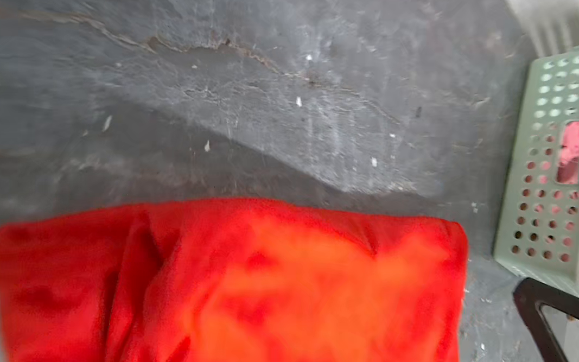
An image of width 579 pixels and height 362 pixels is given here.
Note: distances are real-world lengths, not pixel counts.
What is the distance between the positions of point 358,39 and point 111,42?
14.1cm

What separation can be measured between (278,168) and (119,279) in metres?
0.087

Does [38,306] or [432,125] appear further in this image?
[432,125]

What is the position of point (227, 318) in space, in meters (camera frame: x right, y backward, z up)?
(-0.025, -0.157, -0.055)

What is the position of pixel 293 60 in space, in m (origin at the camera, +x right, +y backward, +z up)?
(0.003, -0.197, 0.060)

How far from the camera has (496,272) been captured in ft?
1.258

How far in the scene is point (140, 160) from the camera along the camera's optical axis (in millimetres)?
152

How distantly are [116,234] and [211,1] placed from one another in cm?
10.0

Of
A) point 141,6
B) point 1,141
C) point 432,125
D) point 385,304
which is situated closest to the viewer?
point 1,141

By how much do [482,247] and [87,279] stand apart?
0.354 meters

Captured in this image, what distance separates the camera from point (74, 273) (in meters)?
0.134

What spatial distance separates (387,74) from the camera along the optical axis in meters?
0.246

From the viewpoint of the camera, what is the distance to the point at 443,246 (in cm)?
25.8

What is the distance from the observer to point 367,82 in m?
0.233

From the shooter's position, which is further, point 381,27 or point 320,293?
point 381,27

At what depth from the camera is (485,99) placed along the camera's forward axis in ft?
1.126

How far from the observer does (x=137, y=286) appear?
140mm

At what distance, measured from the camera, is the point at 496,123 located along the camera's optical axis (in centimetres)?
36.3

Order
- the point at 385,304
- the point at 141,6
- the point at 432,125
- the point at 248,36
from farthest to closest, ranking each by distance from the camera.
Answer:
1. the point at 432,125
2. the point at 385,304
3. the point at 248,36
4. the point at 141,6

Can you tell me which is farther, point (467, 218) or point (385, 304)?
point (467, 218)

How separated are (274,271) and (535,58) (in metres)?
0.448

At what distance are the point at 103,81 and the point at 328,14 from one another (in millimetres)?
125

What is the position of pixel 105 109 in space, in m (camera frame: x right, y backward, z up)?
(-0.067, -0.144, 0.024)
